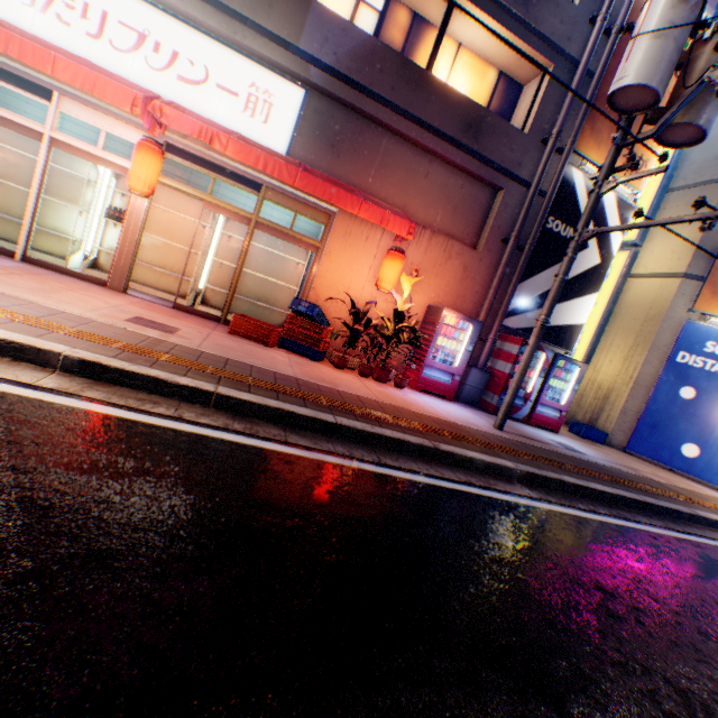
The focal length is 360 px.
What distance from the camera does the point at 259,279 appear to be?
9.71m

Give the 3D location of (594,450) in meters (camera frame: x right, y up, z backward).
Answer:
(6.23, -2.42, -9.52)

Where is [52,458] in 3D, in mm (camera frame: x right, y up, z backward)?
(-1901, -615, -2225)

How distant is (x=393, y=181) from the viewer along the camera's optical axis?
8.50 m

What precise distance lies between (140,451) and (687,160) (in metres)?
17.2

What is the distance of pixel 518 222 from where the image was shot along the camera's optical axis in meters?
8.90

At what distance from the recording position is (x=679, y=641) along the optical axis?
270 centimetres

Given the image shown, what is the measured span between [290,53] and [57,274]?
20.7 ft

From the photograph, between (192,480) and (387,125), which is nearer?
(192,480)

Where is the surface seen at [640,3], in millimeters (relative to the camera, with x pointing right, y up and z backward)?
(6764, 8546, -8641)

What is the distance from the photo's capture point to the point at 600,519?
15.8 feet

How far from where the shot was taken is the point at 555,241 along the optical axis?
944 centimetres

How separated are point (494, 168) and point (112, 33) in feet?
27.0

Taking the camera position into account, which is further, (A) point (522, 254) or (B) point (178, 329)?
(A) point (522, 254)

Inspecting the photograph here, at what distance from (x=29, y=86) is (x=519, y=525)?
10374mm

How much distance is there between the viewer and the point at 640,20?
19.2 feet

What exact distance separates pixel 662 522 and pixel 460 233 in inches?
281

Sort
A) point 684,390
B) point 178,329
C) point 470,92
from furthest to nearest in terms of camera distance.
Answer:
point 684,390 > point 470,92 > point 178,329

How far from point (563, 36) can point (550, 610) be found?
1172cm

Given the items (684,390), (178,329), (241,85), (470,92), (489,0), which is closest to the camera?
(178,329)

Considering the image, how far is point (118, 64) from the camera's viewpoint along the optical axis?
6707mm

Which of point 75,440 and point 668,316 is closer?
point 75,440

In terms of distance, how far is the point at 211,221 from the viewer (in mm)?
9117
